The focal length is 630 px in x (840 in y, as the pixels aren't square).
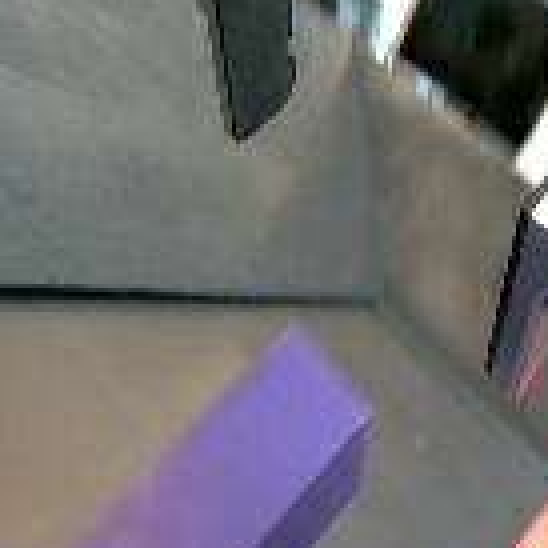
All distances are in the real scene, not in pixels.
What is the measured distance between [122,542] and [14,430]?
11.9 cm

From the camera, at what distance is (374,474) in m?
0.350

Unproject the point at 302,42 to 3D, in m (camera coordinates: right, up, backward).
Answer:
(0.026, 0.152, -0.562)

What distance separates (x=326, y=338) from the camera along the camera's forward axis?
0.465 m

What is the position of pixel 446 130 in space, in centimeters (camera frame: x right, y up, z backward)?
(16.7, 10.4, -60.1)

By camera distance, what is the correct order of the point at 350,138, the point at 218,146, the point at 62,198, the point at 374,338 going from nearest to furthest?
1. the point at 62,198
2. the point at 218,146
3. the point at 374,338
4. the point at 350,138

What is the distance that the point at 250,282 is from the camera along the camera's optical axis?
1.435 feet

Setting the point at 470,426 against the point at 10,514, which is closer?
the point at 10,514

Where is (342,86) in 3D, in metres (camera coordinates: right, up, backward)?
(0.067, 0.135, -0.609)

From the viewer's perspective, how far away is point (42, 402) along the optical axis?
0.850ft

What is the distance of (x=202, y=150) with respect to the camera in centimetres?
42.3

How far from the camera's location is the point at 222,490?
14.5 centimetres

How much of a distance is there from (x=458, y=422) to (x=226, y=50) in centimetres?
38.1

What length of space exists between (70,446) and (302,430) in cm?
13.1

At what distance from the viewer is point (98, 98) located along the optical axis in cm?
35.9

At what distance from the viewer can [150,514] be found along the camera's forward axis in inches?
5.63

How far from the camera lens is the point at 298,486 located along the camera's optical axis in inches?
5.70

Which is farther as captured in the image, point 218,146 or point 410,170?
point 410,170

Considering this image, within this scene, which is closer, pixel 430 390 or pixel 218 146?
pixel 218 146

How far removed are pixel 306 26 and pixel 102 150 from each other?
276 millimetres

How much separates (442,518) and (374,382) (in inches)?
4.48

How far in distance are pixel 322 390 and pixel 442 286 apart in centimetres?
44.0

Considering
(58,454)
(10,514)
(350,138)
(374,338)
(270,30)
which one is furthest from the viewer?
(350,138)
